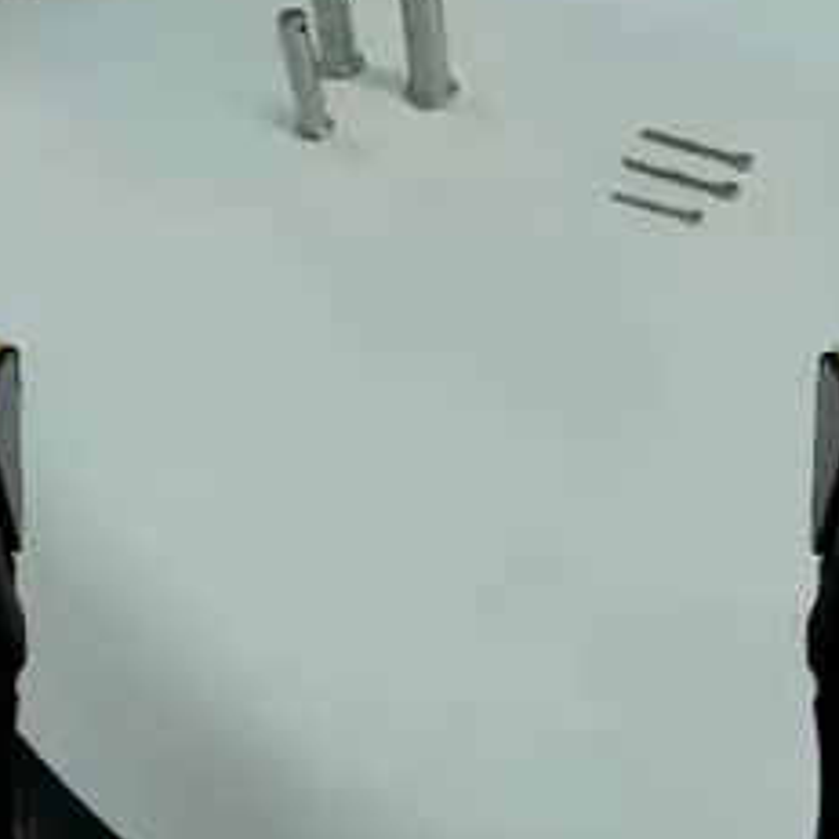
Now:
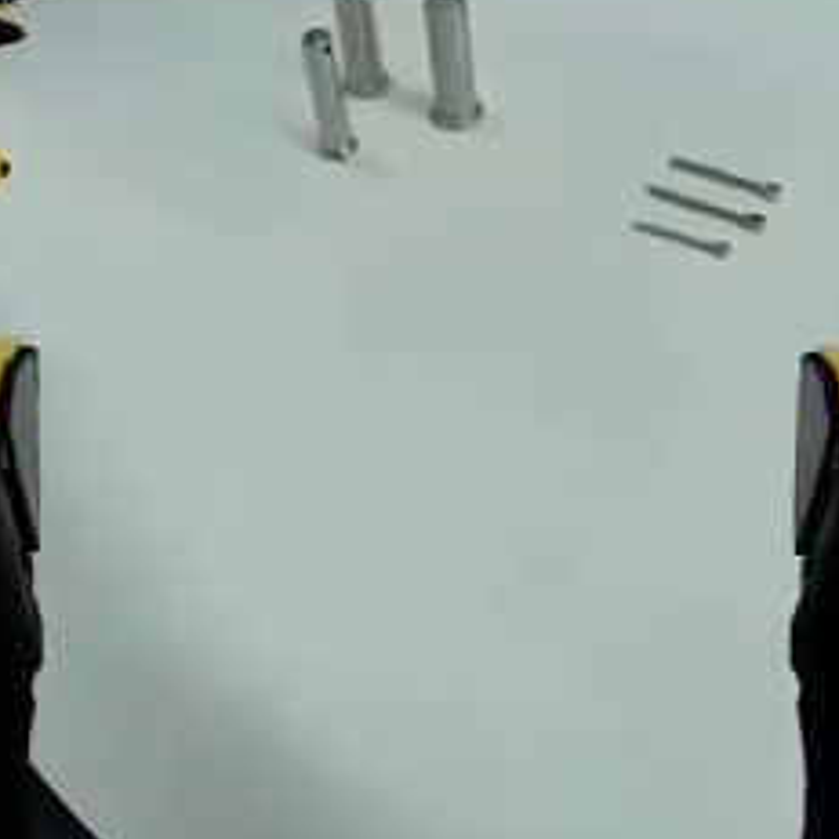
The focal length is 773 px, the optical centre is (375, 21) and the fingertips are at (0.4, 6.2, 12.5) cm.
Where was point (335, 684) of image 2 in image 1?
[324, 674]
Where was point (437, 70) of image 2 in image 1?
[411, 50]
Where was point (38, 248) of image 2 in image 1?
[14, 239]
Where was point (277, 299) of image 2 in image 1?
[256, 280]
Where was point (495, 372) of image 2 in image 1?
[477, 345]
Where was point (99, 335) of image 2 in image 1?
[72, 326]
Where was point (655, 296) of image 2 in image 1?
[633, 272]
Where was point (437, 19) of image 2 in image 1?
out of view
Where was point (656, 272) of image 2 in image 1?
[633, 246]
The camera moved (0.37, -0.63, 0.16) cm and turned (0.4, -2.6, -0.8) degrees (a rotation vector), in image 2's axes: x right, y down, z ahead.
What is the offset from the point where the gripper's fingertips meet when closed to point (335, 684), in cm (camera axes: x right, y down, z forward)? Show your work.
In image 1: (324, 674)
Lens distortion: too large to triangulate
Depth ≈ 14.5 cm
Right of the camera ≈ -1.0 cm
Down from the camera ≈ 17.3 cm
From the fingertips = (right, down, depth) - fingertips = (-1.0, 17.3, 14.5) - (0.4, 6.2, 12.5) = (-1.4, 11.1, 2.0) cm
Is that point where the fingertips would close? no
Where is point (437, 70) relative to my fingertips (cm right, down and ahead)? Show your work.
In image 1: (411, 50)
Lens distortion: small
Without the rotation = (411, 50) rotated by (-0.4, 2.6, 0.8) degrees = (446, 56)
Disparity in y = 56 - 70 = -14 px
Pixels from centre = 56 - 21 = 35 px
Depth = (focal length · move down - pixels from centre · move ahead) / disparity = (773 · (-0.63) - 35 · 0.16) / (-14) = (-486.99 - 5.6) / (-14) = -492.59 / (-14) = 35.2 cm
Right of the camera = (x - centre x) · depth / focal length = (437 - 375) · 35.2 / 773 = 2.8 cm
Down from the camera = (y - centre y) · depth / focal length = (70 - 21) · 35.2 / 773 = 2.2 cm
From the fingertips = (right, down, depth) - fingertips = (2.8, 2.2, 35.2) - (0.4, 6.2, 12.5) = (2.4, -4.0, 22.7) cm
Is that point where the fingertips would close? no
